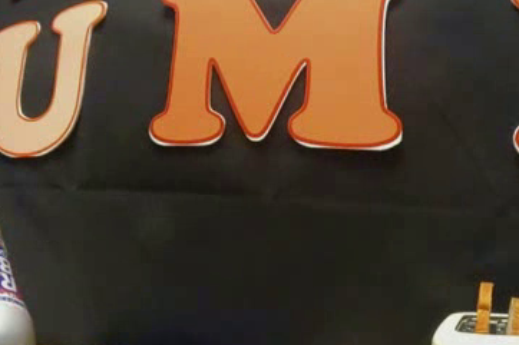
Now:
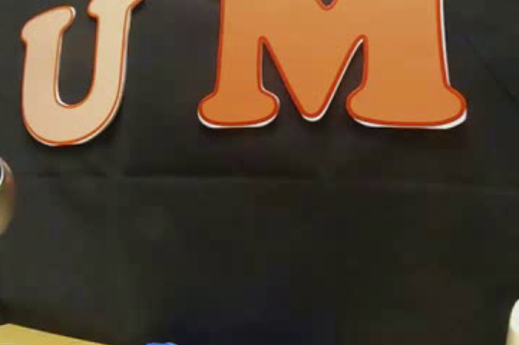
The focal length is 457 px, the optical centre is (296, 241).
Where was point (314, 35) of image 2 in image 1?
[261, 57]
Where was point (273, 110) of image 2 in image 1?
[218, 130]
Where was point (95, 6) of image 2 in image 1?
[59, 22]
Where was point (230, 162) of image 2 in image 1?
[177, 178]
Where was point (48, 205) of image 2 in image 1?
[6, 215]
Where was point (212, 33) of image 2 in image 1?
[166, 53]
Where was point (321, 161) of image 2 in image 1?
[264, 178]
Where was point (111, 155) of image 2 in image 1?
[67, 168]
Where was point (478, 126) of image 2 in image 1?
[414, 147]
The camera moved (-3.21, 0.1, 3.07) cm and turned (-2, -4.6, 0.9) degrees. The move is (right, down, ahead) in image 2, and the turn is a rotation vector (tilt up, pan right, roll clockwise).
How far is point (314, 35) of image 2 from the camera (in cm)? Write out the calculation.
Match in image 1: (261, 57)
Lens distortion: too large to triangulate
Depth ≈ 57.9 cm
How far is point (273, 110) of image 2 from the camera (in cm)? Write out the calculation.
Match in image 1: (218, 130)
Lens distortion: too large to triangulate
Depth ≈ 61.9 cm
